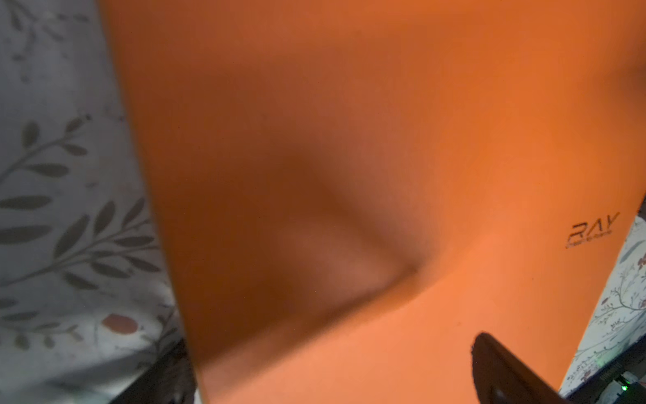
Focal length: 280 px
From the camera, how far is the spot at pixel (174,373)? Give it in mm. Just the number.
81

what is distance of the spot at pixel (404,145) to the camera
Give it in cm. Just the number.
8.2

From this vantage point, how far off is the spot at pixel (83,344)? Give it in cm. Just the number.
8.3

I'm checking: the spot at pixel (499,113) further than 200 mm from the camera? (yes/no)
no

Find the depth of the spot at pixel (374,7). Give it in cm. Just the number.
6.7

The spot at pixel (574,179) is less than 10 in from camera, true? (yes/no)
yes

